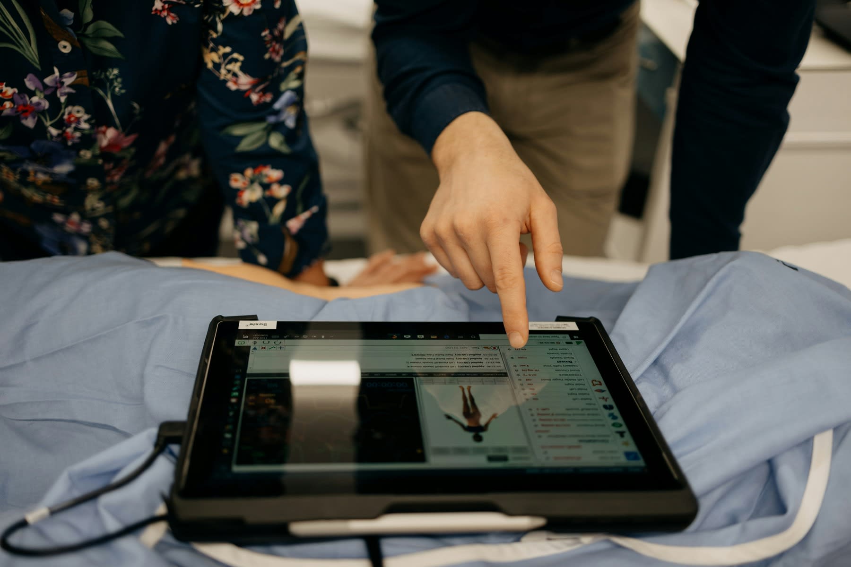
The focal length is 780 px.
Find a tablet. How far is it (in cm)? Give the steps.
Pixel: (420, 433)
Endpoints: (190, 428), (666, 445)
Span in pixels = sqrt((666 - 190)**2 + (445 - 428)**2) = 476 px
Real span ~ 30.0 cm
Depth = focal length * real span / span in pixels = 780 * 30.0 / 476 = 49.2 cm
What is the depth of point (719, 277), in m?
0.62
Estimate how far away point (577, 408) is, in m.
0.52
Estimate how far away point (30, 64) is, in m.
0.61
